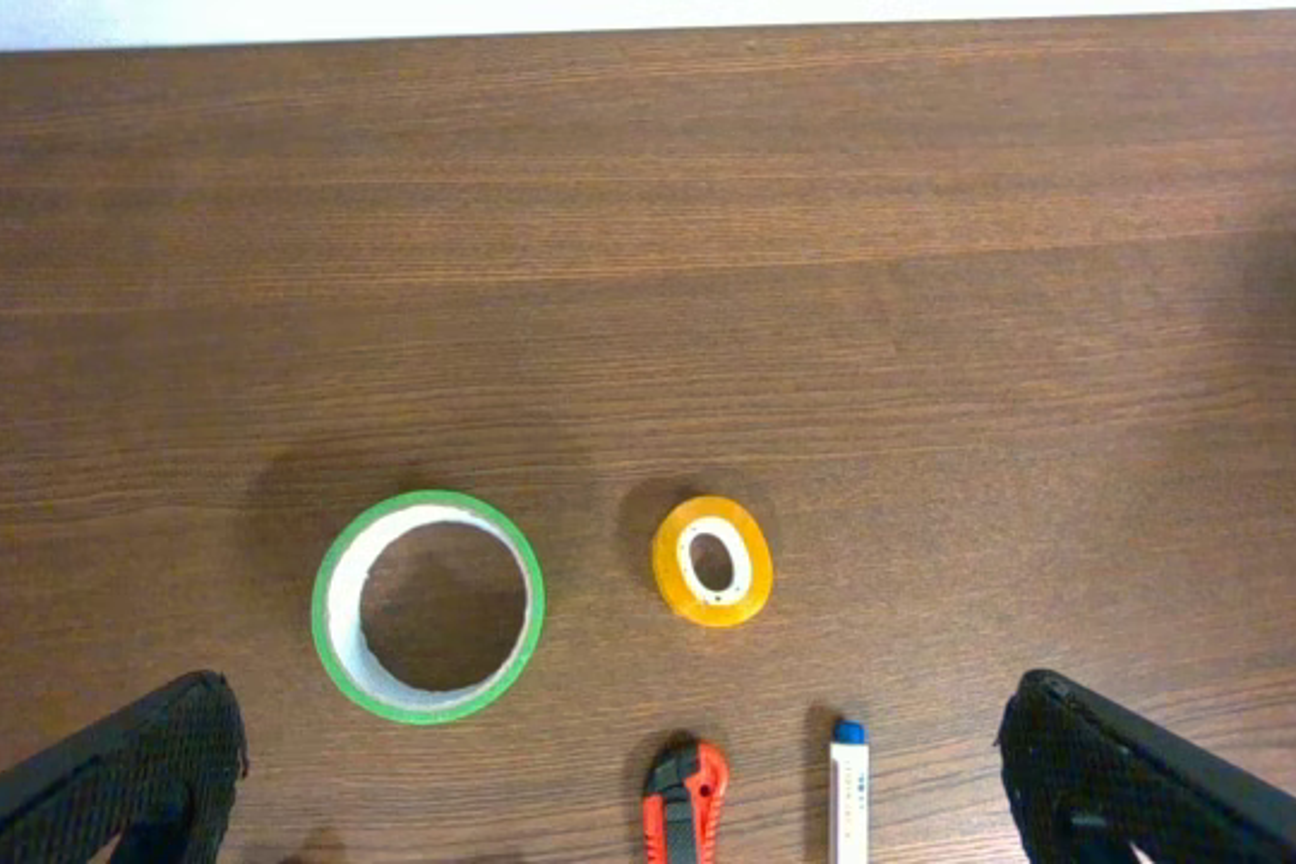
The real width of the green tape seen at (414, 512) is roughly 8.9 centimetres.
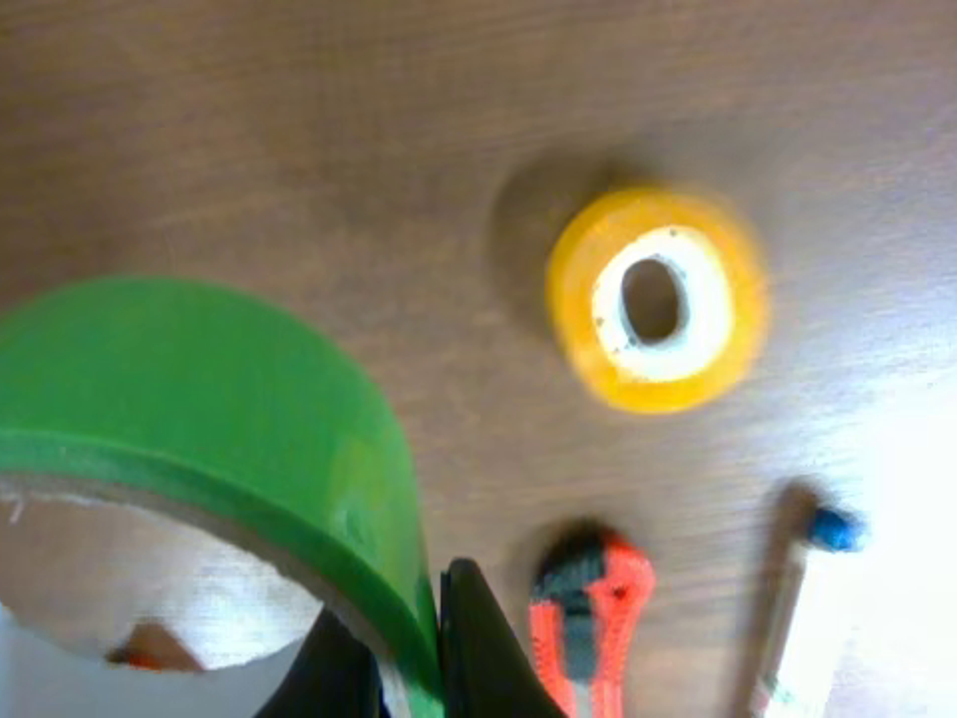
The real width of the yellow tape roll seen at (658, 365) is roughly 5.4 centimetres.
